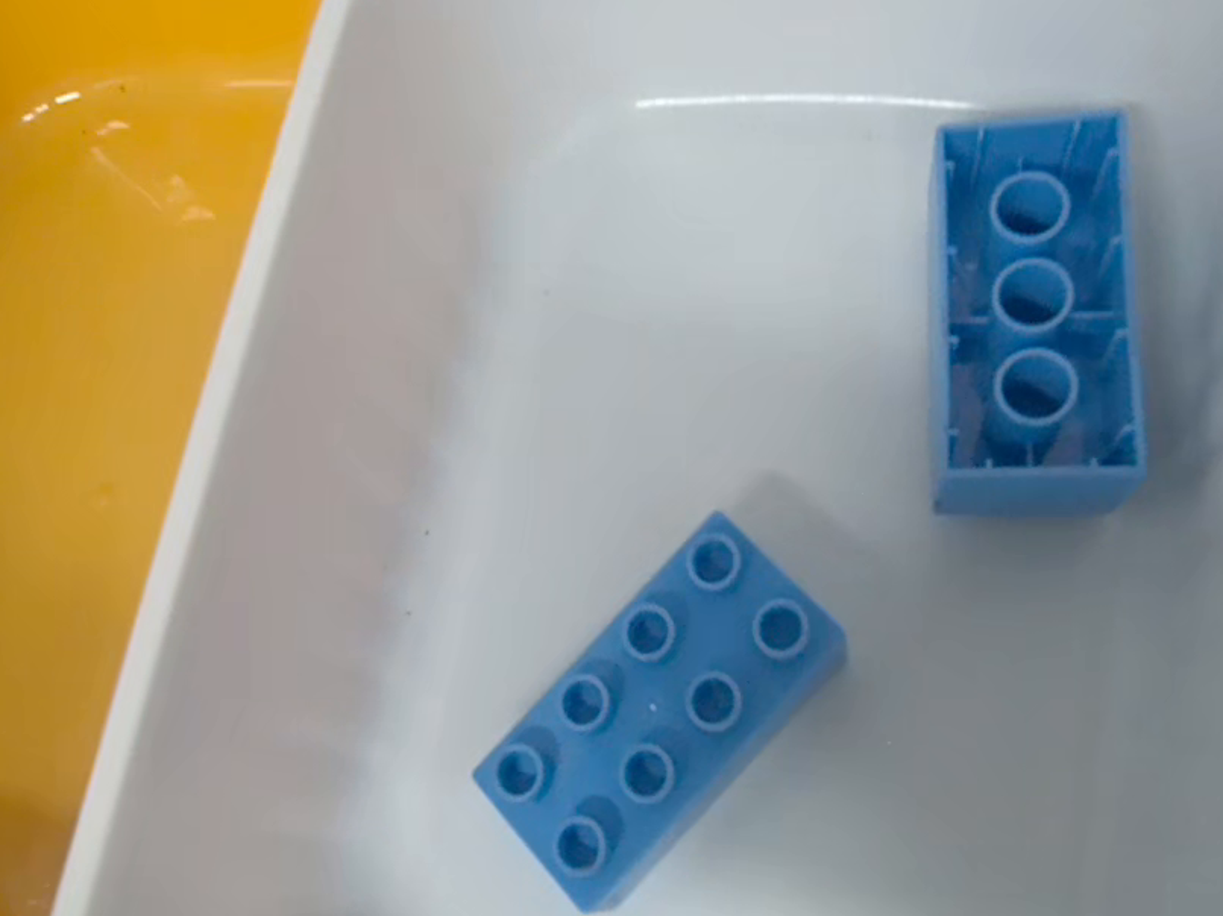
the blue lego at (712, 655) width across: 3.3 cm
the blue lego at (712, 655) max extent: 6.3 cm
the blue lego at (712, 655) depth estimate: 17.9 cm
